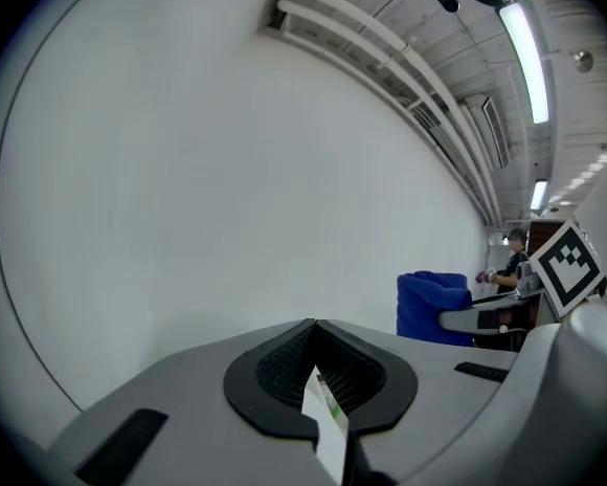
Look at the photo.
1. Given the spot at x=183, y=310 and the spot at x=333, y=292, return the one closer to the camera.
The spot at x=183, y=310
2. How far away from the viewer does the spot at x=446, y=152 sit? Report lengths in cm.
153.5 cm
3. In three-dimensional space, how far apart are the spot at x=183, y=310 and the spot at x=209, y=336? Report lengths in cm.
20.1 cm
4. I want to know how far the spot at x=333, y=292 is from the spot at x=446, y=152. Report lengths in cm.
243.9 cm
5. Camera distance of the spot at x=239, y=207? Report lengths in cm.
74.8 cm
6. Report the point-to-point distance between the spot at x=414, y=297 and the spot at x=221, y=285. Report lengths in cm.
81.4 cm
